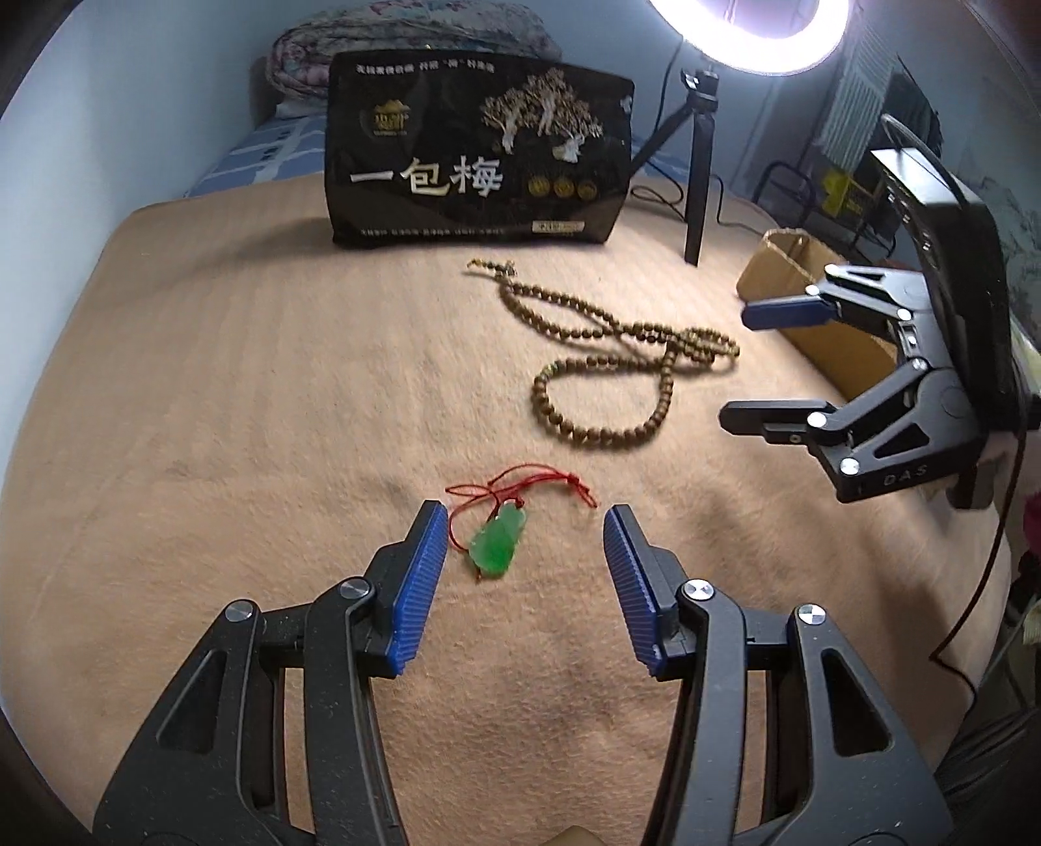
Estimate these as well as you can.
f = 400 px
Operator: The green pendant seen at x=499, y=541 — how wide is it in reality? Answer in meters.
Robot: ~0.016 meters
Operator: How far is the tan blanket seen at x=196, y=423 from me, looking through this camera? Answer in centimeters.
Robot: ~14.8 centimeters
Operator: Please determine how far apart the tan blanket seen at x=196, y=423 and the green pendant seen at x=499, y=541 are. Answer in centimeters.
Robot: ~15.7 centimeters
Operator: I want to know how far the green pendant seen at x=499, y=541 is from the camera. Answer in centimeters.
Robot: ~14.8 centimeters
